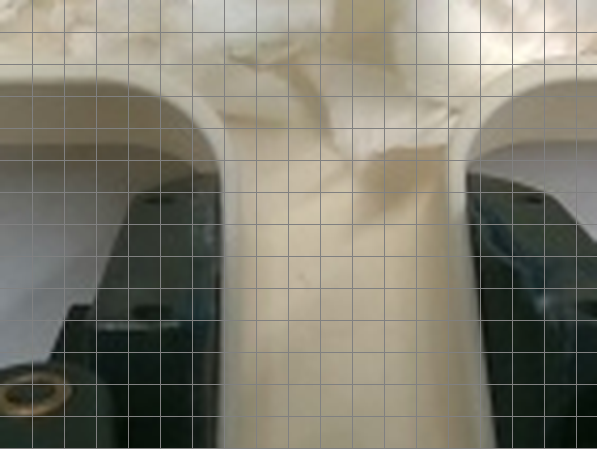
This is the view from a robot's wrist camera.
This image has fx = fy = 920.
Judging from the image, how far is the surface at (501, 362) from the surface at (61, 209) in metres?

0.07

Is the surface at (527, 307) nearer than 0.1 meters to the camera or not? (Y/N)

Y

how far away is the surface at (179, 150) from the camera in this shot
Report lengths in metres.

0.10

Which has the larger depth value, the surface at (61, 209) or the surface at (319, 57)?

surface at (61, 209)

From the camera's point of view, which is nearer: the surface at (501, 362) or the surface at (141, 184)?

surface at (501, 362)

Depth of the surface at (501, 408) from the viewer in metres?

0.08

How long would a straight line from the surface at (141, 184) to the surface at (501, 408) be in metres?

0.07

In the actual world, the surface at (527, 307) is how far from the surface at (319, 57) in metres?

0.04

